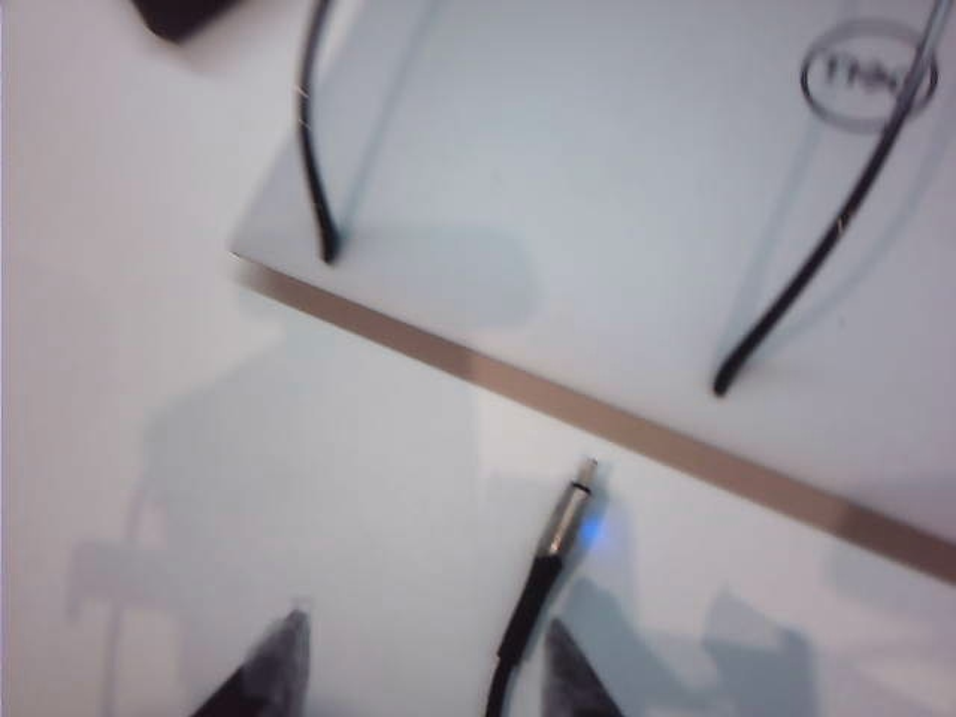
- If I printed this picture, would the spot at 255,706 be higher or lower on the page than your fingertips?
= lower
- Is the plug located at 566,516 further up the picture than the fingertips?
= yes
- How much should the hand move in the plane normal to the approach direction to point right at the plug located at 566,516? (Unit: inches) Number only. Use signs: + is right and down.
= 1.1, 1.7
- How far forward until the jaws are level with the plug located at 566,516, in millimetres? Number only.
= 66
